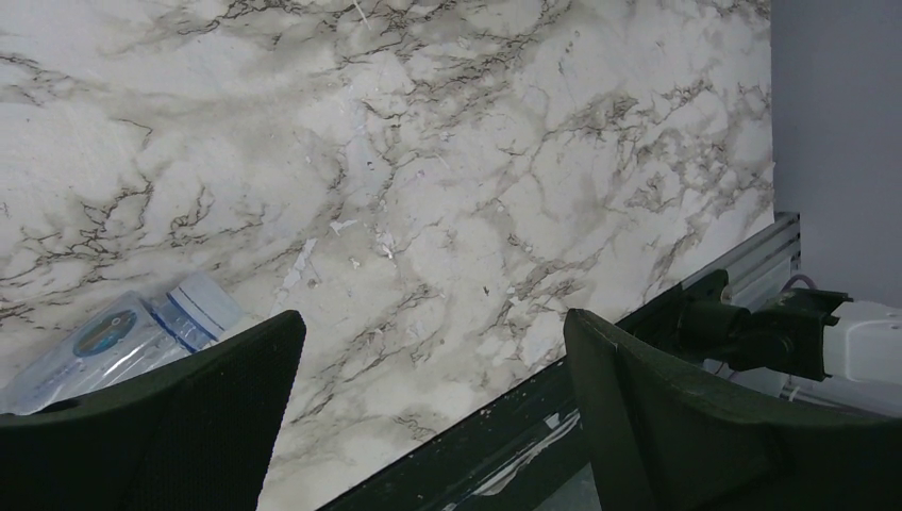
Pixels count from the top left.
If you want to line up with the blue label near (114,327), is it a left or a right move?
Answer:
For the blue label near (114,327), it's left.
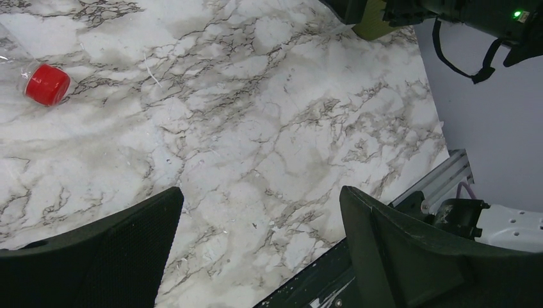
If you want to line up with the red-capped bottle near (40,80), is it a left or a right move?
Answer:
For the red-capped bottle near (40,80), it's left.
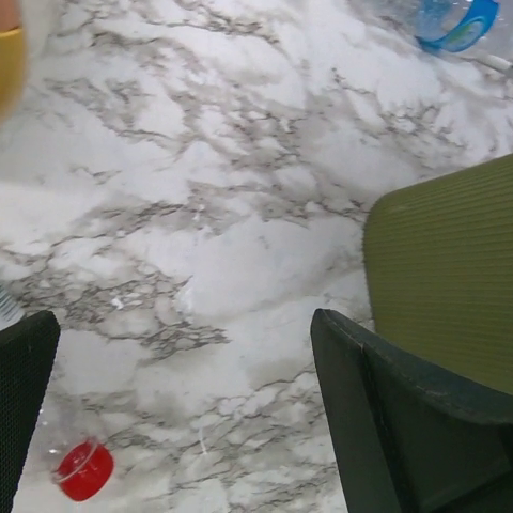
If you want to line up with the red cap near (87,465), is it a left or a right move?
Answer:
For the red cap near (87,465), it's left.
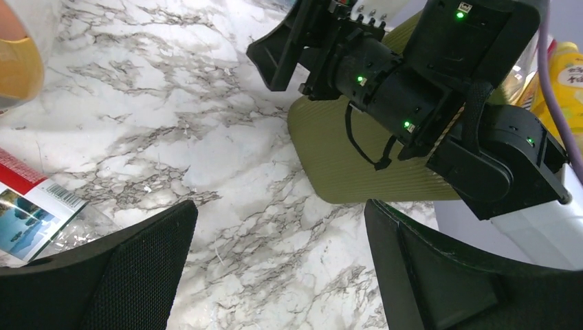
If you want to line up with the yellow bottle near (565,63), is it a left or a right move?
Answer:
For the yellow bottle near (565,63), it's right.
